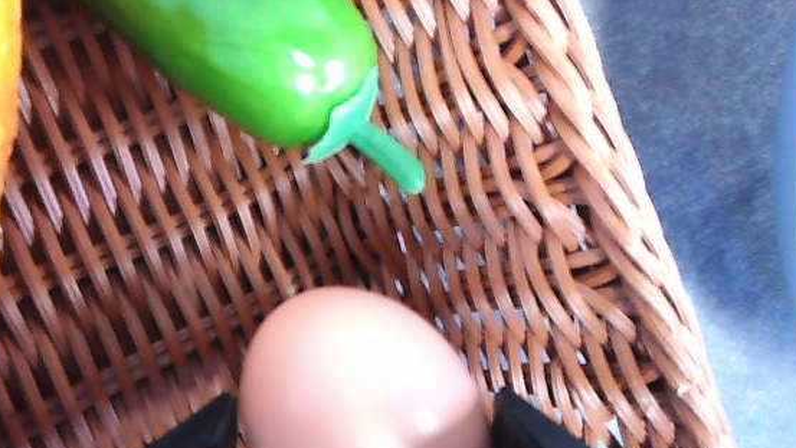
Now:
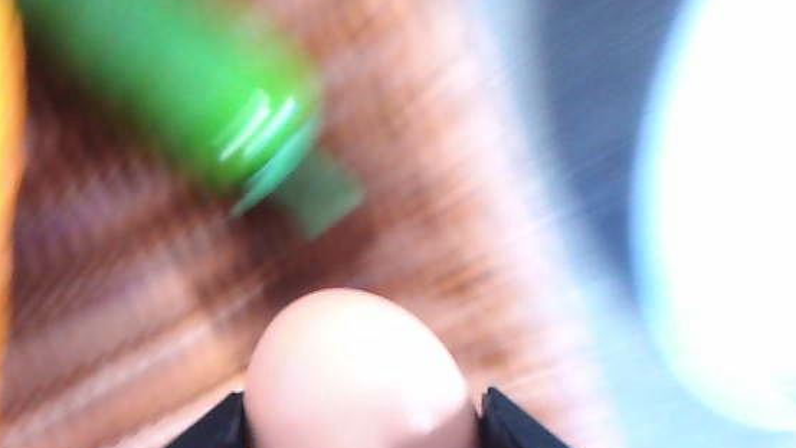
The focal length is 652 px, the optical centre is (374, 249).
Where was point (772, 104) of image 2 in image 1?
out of view
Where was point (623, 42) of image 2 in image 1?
[700, 29]
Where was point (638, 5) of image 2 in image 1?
out of view
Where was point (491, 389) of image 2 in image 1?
on the gripper
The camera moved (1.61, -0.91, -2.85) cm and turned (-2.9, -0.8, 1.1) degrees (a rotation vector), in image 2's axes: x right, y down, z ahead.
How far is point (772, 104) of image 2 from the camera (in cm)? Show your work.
In image 1: out of view, so can't triangulate
Estimated depth ≈ 25.1 cm
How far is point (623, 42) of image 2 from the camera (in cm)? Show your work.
In image 1: (700, 29)
Lens distortion: small
Without the rotation = (700, 29) rotated by (2.9, 0.8, -1.1) degrees = (713, -17)
Disparity in x = 713 − 623 = 90 px
Pixels from centre = 713 − 374 = 339 px
Depth = (focal length × move right − pixels from centre × move ahead) / disparity = (652 × 1.61 − 339 × (-2.85)) / 90 = (1049.72 − (-966.15)) / 90 = 2015.87 / 90 = 22.4 cm
